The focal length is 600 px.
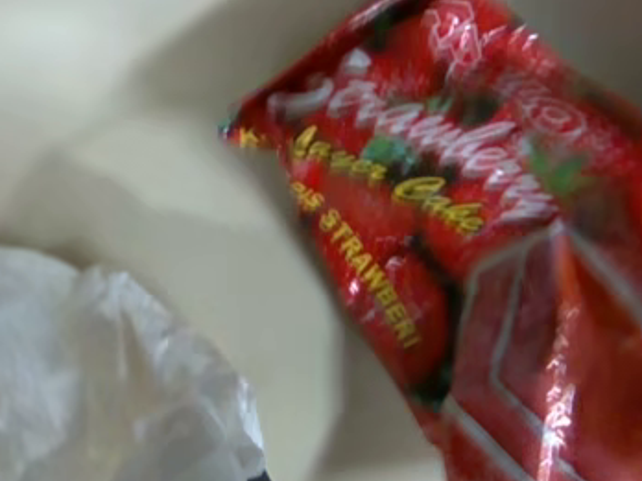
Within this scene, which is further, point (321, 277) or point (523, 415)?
point (321, 277)

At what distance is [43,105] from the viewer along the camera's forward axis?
0.112 meters

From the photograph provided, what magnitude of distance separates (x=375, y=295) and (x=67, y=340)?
0.061 m

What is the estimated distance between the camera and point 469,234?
0.358 feet

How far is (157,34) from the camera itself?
0.113 m

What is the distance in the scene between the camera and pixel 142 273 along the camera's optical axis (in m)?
0.121

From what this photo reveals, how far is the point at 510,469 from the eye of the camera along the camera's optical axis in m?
0.106

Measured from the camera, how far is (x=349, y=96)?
9.8cm

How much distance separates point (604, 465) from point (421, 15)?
8.0cm

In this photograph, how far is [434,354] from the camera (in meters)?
0.114

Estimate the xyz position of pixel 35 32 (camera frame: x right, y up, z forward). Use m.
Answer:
(-0.052, 0.039, 0.106)

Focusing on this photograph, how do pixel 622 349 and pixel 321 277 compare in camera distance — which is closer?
pixel 622 349

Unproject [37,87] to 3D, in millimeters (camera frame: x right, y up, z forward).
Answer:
(-55, 30, 111)

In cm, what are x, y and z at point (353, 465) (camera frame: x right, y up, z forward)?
(0.7, -4.8, 12.7)

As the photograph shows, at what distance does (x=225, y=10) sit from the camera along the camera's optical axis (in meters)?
0.113

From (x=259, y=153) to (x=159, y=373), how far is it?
49mm

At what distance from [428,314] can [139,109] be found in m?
0.069

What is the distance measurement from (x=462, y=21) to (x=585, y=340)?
56 millimetres

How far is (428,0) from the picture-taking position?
0.344 ft

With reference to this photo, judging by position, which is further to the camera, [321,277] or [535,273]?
[321,277]
